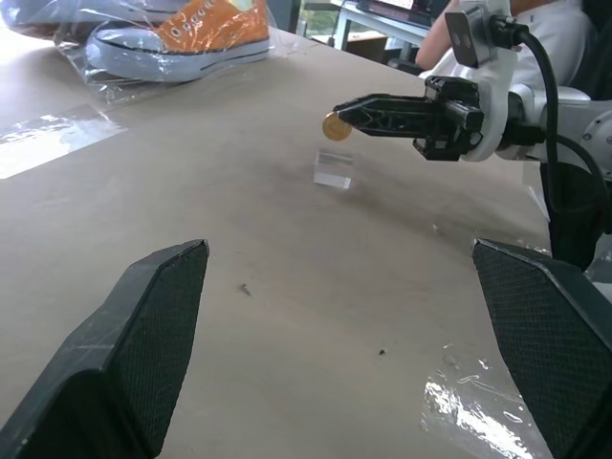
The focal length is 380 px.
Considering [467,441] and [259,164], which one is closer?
[467,441]

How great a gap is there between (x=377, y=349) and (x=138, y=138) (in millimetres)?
250

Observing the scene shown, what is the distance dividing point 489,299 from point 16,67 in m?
0.46

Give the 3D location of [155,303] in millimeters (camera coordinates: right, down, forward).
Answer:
(-27, 13, 68)

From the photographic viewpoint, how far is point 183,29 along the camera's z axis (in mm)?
406

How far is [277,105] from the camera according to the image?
16.87 inches

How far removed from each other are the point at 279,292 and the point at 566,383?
0.15 metres

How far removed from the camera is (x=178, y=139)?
321 mm

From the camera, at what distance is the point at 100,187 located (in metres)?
0.24

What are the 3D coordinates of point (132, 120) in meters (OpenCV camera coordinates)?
(-0.152, -0.097, 0.329)

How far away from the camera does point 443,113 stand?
275mm

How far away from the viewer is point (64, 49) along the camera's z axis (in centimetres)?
39.2

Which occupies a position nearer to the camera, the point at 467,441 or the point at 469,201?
the point at 467,441

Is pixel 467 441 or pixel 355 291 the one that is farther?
pixel 355 291

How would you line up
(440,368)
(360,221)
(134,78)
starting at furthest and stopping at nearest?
(134,78)
(360,221)
(440,368)

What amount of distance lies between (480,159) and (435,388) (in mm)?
186

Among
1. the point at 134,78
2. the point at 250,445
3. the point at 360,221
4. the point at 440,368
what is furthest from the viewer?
the point at 134,78

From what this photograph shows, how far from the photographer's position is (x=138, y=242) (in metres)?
0.21

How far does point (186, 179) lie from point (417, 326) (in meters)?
0.18

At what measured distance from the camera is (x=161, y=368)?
6.9cm

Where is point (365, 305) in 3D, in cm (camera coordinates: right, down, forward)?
(3.3, 4.1, 20.7)

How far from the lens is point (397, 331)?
196 millimetres
